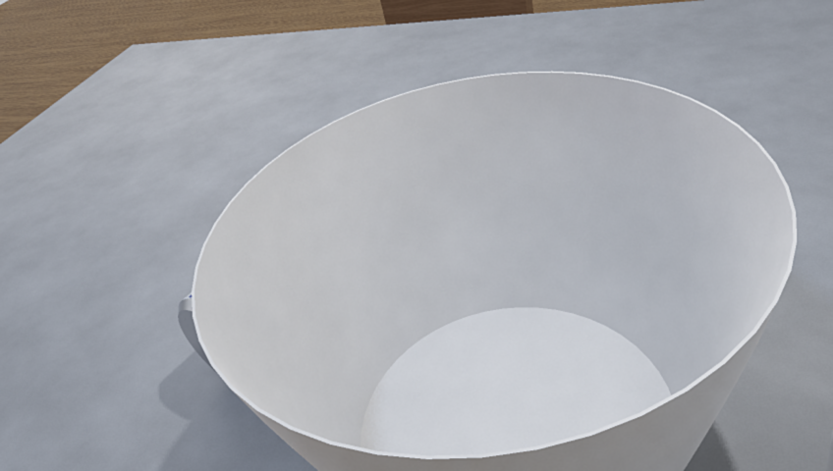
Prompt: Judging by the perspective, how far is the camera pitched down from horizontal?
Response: 37°

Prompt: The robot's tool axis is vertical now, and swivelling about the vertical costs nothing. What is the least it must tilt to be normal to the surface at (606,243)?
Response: 76°

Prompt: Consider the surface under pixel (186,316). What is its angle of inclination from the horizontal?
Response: 90°

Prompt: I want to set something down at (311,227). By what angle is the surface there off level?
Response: 77°

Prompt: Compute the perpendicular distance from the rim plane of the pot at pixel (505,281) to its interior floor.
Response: 5.5 inches

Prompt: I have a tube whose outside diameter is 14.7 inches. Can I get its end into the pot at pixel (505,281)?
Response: No

